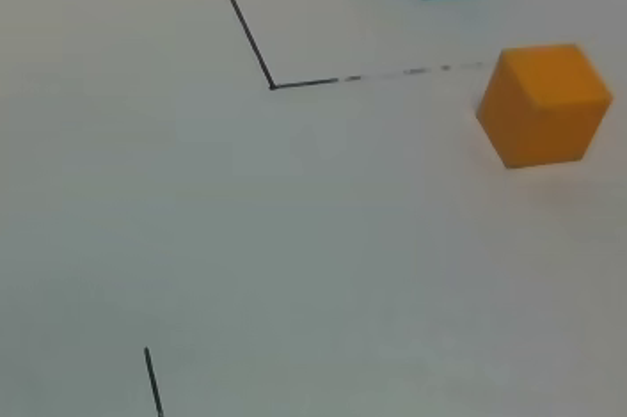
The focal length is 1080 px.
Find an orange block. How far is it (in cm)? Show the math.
Pixel: (544, 103)
Opposite edges: (477, 112), (611, 97)
Apparent size = √((611 - 477)² + (112 - 97)²) = 135 px
Real size ≈ 6.3 cm
Distance = focal length × real size / apparent size = 1080 × 6.3 / 135 = 50.4 cm
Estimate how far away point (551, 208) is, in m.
0.507
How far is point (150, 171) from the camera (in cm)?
50.5
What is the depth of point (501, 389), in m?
0.445
